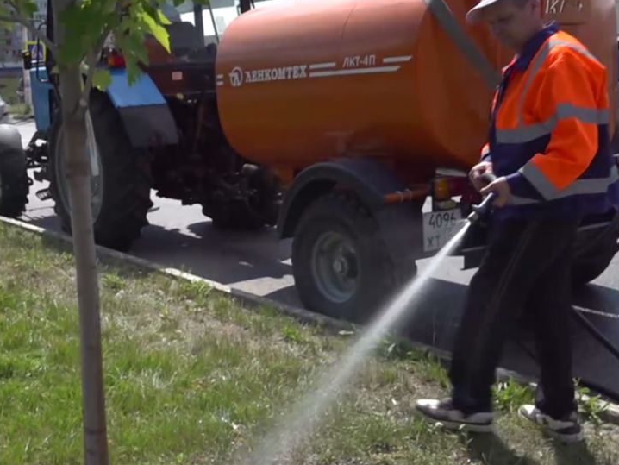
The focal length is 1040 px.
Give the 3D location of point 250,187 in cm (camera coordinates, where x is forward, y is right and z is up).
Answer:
(933, -53, 40)

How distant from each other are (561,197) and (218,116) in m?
4.92

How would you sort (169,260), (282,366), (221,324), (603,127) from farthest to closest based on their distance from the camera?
1. (169,260)
2. (221,324)
3. (282,366)
4. (603,127)

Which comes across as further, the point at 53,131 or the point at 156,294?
the point at 53,131

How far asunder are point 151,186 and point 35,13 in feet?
19.4

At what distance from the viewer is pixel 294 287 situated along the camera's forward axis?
7789mm

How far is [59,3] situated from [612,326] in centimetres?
480

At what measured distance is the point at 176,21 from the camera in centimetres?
898

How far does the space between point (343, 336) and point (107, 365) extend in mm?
1377

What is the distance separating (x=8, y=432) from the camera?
14.2 feet

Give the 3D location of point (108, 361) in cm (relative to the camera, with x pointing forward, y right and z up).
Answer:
(534, -104, -67)

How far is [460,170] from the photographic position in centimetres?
619

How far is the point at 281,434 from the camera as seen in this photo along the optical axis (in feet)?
14.4

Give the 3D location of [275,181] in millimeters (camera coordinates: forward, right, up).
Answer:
(9109, -300, 447)

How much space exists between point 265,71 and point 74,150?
4120 mm

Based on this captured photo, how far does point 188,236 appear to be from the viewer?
1019cm

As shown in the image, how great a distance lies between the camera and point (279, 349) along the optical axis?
5.57 m

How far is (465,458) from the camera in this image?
4152 mm

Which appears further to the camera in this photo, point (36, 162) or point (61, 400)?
point (36, 162)

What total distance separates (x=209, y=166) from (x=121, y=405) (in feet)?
15.6

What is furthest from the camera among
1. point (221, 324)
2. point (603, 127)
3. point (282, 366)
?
point (221, 324)

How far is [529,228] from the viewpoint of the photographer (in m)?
4.15

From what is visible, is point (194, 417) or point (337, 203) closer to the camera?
point (194, 417)
